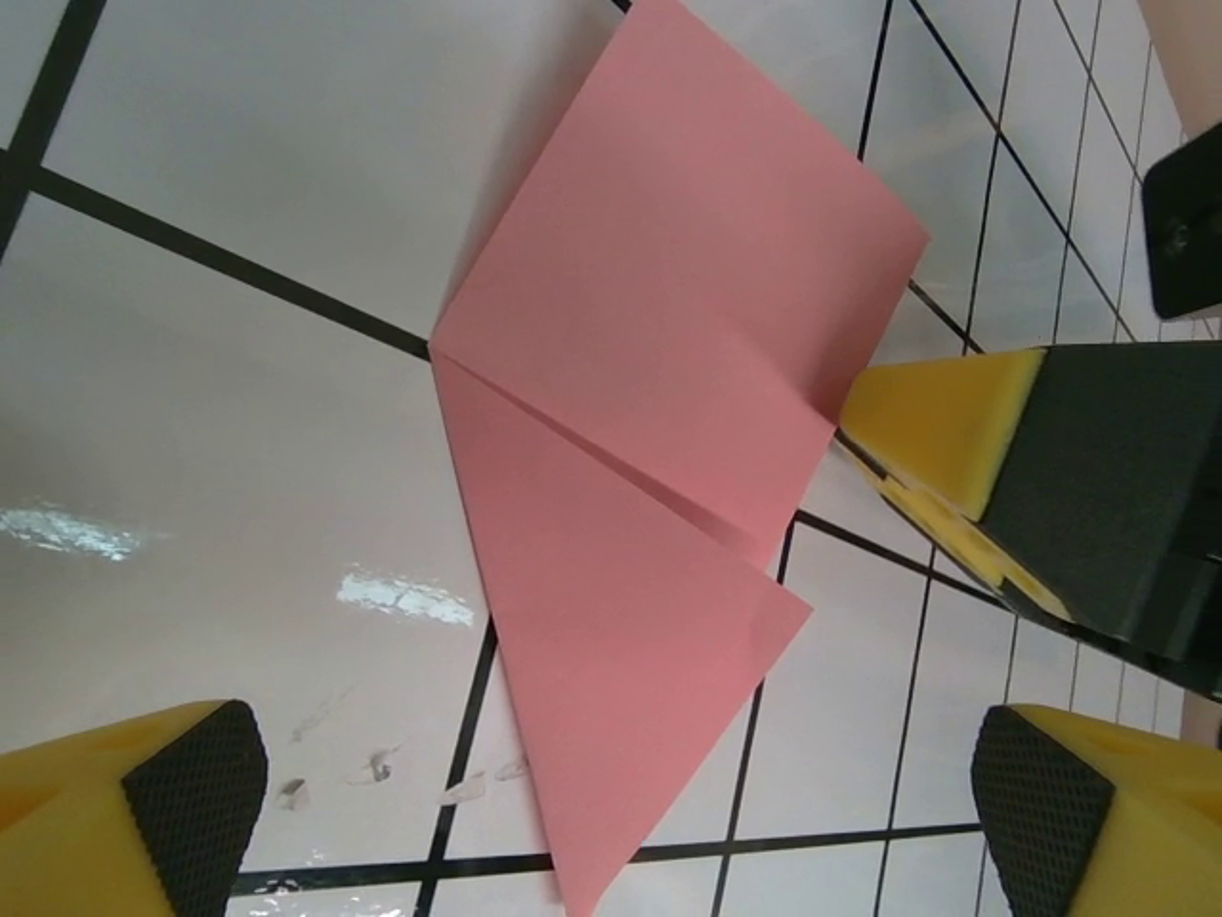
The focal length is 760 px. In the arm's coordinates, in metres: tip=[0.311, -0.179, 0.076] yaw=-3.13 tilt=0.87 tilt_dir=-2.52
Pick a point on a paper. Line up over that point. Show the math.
Paper: pixel (663, 323)
Where the gripper would land: (367, 640)
Offset right in the image ≈ 0.063 m
Offset up in the image ≈ 0.065 m
Image right, in the arm's axes = (cos(yaw), sin(yaw)) = (cos(-3.13), sin(-3.13)) = (-1.000, -0.012)
Image up, in the arm's axes = (-sin(yaw), cos(yaw)) = (0.012, -1.000)
Move = offset right × image right + offset up × image up = 0.063 × (-1.000, -0.012) + 0.065 × (0.012, -1.000) = (-0.062, -0.066) m
Target = tip + move = (0.311, -0.179) + (-0.062, -0.066) = (0.249, -0.245) m
Distance to move = √((-0.062)² + (-0.066)²) = 0.091 m
Lined up already (within 0.02 m)? 0.091 ≥ 0.02, so no
